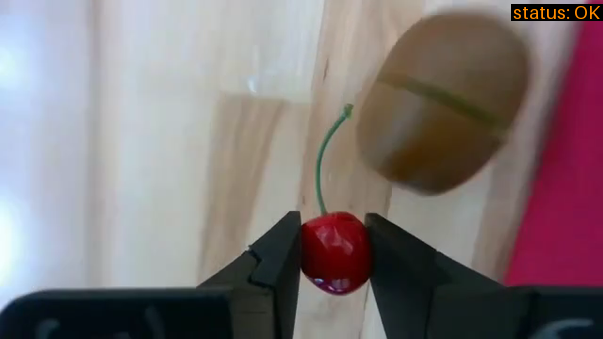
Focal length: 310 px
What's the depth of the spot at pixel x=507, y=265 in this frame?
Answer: approximately 5.7 inches
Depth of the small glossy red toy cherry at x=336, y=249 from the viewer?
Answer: approximately 3.6 inches
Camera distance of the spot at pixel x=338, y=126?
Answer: approximately 5.5 inches
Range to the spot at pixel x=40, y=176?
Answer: approximately 5.8 inches
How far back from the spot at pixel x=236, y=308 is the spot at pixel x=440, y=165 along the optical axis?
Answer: approximately 2.6 inches
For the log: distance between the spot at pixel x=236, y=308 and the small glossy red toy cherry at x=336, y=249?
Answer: approximately 2.3 inches
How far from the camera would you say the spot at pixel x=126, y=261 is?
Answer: approximately 6.0 inches
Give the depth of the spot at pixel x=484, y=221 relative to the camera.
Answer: approximately 5.6 inches
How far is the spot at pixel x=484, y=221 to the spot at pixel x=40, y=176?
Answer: approximately 8.5 inches
